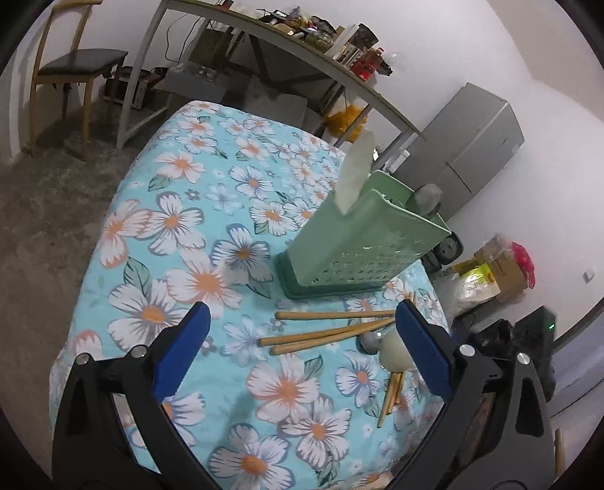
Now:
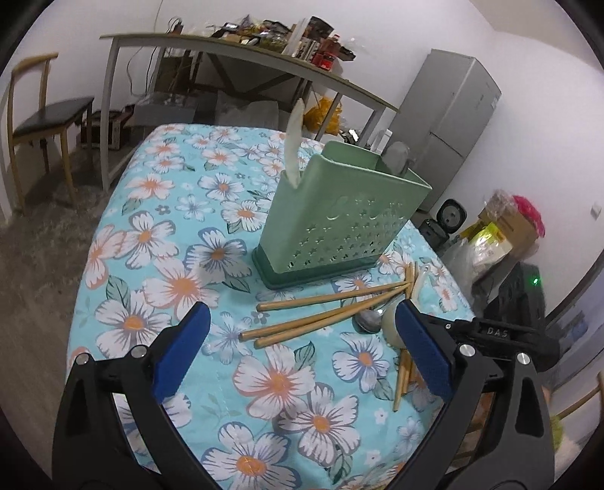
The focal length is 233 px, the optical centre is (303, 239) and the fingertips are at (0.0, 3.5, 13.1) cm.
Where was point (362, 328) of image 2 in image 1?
[363, 348]
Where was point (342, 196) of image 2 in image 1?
[382, 231]
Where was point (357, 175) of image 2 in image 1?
[400, 215]
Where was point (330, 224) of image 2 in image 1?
[362, 252]
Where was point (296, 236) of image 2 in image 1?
[331, 257]
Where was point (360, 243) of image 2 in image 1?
[377, 270]
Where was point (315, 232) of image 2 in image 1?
[348, 256]
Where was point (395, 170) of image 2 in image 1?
[424, 210]
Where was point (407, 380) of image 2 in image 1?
[393, 400]
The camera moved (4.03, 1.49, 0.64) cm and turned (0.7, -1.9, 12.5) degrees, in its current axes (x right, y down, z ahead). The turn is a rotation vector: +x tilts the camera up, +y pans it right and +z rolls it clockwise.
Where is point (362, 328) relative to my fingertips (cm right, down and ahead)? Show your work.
Same point in image 1: (363, 348)
Lens distortion: too large to triangulate
Depth ≈ 23.1 cm
Right of the camera ≈ 6.3 cm
Down from the camera ≈ 9.6 cm
Offset = (right, down, depth) - fingertips = (6.3, 9.6, 23.1) - (0.0, 3.5, 13.1) = (6.3, 6.1, 10.0) cm
Between the fingers? no
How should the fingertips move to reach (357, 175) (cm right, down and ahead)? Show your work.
Same point in image 1: (400, 215)
Lens distortion: too large to triangulate
Depth ≈ 17.2 cm
Right of the camera ≈ 4.2 cm
Down from the camera ≈ -5.0 cm
Offset = (right, down, depth) - fingertips = (4.2, -5.0, 17.2) - (0.0, 3.5, 13.1) = (4.2, -8.5, 4.1) cm
Between the fingers? no
